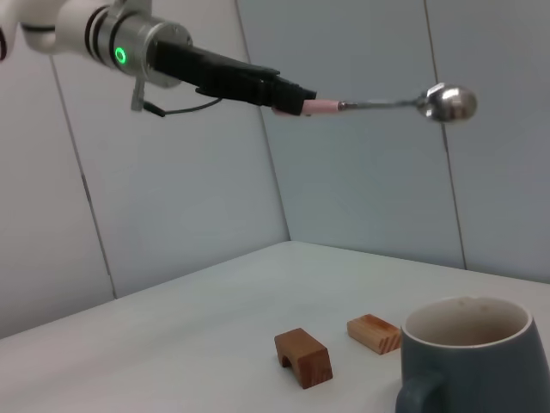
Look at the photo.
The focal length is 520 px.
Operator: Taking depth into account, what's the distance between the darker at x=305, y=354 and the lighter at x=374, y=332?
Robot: 86 mm
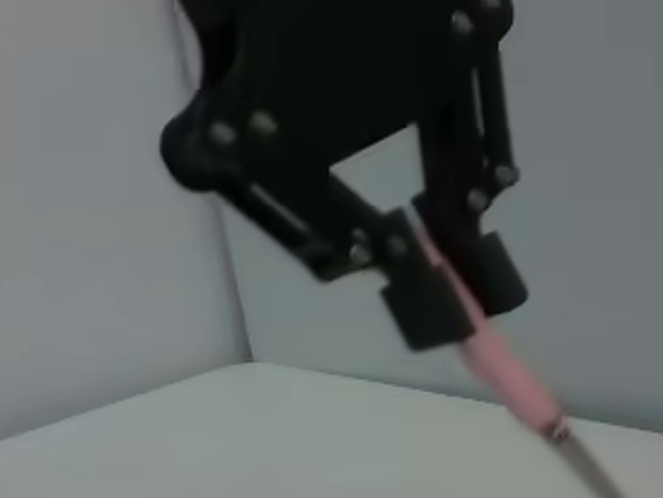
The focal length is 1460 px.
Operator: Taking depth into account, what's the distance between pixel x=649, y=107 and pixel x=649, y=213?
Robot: 49 mm
